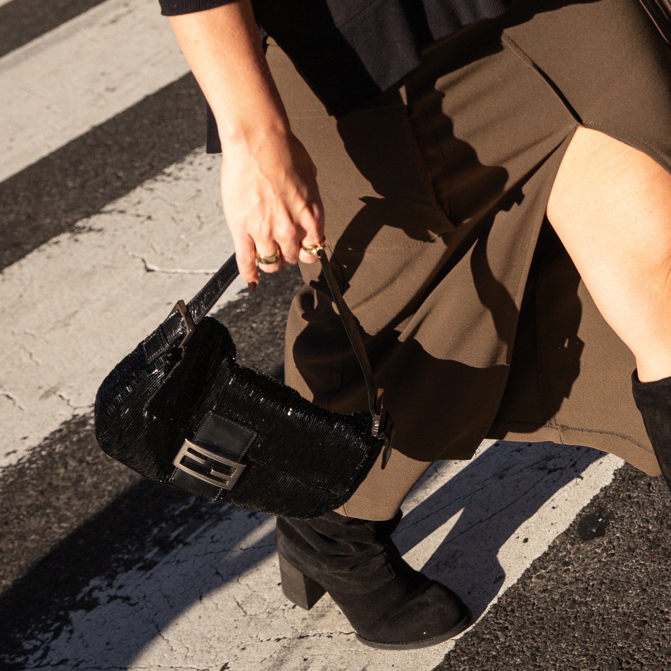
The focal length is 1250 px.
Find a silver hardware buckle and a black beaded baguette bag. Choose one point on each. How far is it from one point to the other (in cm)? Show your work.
Silver hardware buckle: at (207, 465), depth: about 107.7 cm
Black beaded baguette bag: at (235, 417), depth: about 107.3 cm
Offset across the image: about 4.8 cm
Depth offset = 107.7 - 107.3 = 0.4 cm
Straight-line distance = sqrt(offset across the image^2 + depth offset^2) = sqrt(4.8^2 + 0.4^2) = 4.8 cm
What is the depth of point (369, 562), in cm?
124.7
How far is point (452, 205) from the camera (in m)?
1.069
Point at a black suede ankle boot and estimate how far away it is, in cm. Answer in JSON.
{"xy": [366, 580], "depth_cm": 125.4}
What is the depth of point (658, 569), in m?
1.283
